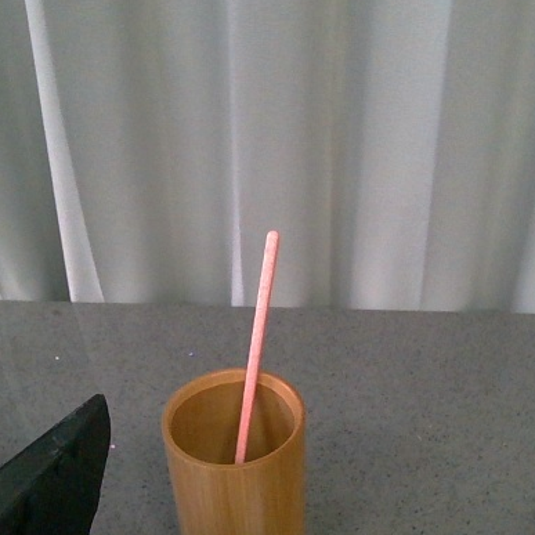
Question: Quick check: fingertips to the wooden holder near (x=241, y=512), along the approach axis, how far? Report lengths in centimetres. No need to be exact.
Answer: 12

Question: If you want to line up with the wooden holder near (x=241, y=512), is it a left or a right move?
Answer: left

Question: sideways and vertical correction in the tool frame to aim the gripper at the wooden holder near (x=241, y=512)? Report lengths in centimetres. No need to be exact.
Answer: left: 3, then down: 19

